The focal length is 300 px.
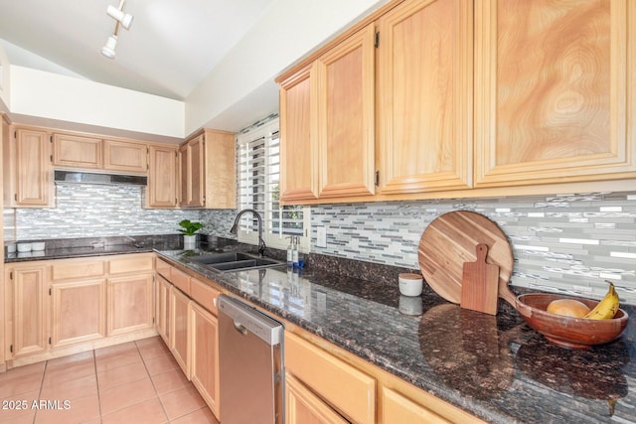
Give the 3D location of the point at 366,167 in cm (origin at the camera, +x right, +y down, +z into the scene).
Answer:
(20, -19, 128)

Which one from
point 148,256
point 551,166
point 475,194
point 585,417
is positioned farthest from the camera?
point 148,256

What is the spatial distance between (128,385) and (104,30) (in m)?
2.82

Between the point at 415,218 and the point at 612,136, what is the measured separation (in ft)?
2.62

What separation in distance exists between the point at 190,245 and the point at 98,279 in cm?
86

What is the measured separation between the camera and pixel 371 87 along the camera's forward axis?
1.26 metres

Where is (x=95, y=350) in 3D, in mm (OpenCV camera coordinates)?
(-2126, 1322, 2883)

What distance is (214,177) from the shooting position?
118 inches

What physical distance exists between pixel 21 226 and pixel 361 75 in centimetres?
365

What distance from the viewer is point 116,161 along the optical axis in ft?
10.6

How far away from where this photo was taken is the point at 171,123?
3197 mm

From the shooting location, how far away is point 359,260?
66.9 inches

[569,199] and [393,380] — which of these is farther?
[569,199]

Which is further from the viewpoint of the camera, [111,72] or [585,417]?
[111,72]

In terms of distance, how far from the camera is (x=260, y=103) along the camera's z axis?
2266 millimetres

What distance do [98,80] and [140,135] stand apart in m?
1.03

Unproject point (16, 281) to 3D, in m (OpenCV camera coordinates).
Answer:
(-2.55, 0.59, 2.54)

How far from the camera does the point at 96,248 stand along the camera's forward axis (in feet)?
10.7

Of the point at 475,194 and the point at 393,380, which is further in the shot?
the point at 475,194

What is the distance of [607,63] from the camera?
27.8 inches

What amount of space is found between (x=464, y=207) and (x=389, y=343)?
0.70 metres

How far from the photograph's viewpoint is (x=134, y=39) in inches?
97.3

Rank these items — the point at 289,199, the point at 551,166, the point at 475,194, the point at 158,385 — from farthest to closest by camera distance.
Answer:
the point at 158,385
the point at 289,199
the point at 475,194
the point at 551,166
